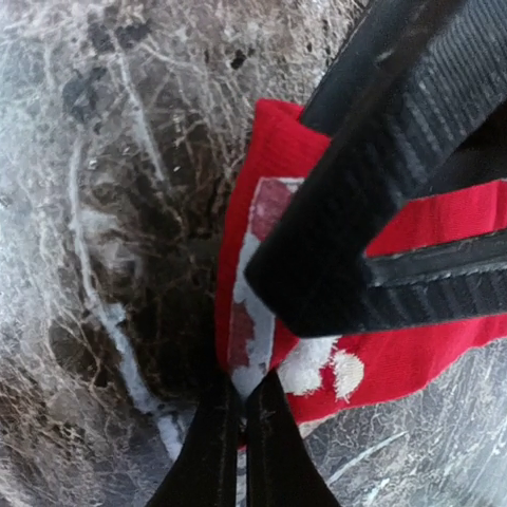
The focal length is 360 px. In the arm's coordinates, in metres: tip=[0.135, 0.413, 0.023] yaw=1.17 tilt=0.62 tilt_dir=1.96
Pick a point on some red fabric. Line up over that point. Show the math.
Red fabric: pixel (404, 359)
Spot straight below the gripper: (221, 362)
Offset right in the image ~ 0.065 m
Offset up in the image ~ -0.013 m
Image right, in the arm's axes = (cos(yaw), sin(yaw)) = (cos(1.17), sin(1.17)) = (0.390, 0.921)
Image up, in the arm's axes = (-sin(yaw), cos(yaw)) = (-0.921, 0.390)
Move = offset right * image right + offset up * image up = 0.065 * (0.390, 0.921) + (-0.013) * (-0.921, 0.390) = (0.037, 0.055) m
Goal = tip + move = (0.135, 0.413) + (0.037, 0.055) = (0.172, 0.468) m
Length of the move = sqrt(0.037**2 + 0.055**2) = 0.066 m
Lined up to begin with (within 0.02 m)? 0.066 >= 0.02, so no
